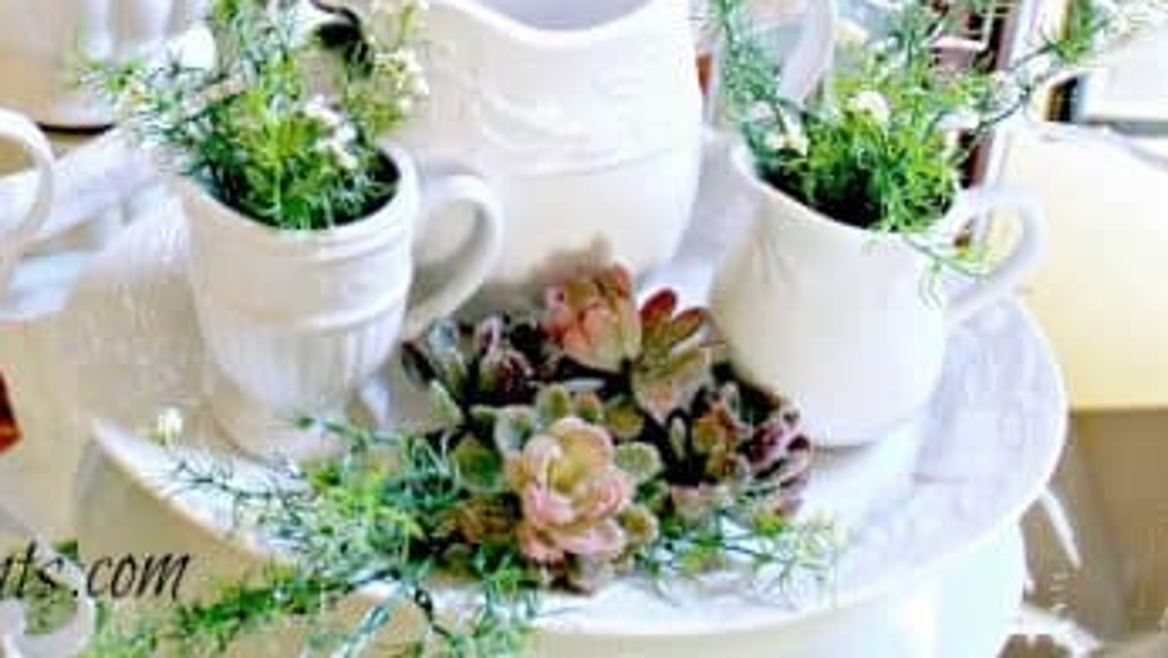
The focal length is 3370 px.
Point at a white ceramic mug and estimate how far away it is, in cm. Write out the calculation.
Location: (848, 305)
Edge pixels: (717, 315), (1038, 258)
Size in the image = sqrt((1038 - 717)^2 + (315 - 258)^2) = 326 px
True size ≈ 10.8 cm
Depth = focal length * true size / size in the image = 3370 * 10.8 / 326 = 111.6 cm
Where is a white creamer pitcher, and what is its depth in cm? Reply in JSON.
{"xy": [545, 79], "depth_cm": 113.2}
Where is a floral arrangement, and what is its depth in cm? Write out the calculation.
Location: (605, 440)
Edge pixels: (410, 372), (805, 484)
Size in the image = sqrt((805 - 410)^2 + (484 - 372)^2) = 411 px
True size ≈ 13.3 cm
Depth = focal length * true size / size in the image = 3370 * 13.3 / 411 = 109.1 cm
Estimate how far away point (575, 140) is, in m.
1.140
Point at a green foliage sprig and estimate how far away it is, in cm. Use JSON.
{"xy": [906, 99], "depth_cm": 112.0}
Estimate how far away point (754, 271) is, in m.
1.119
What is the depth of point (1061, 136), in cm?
141.3
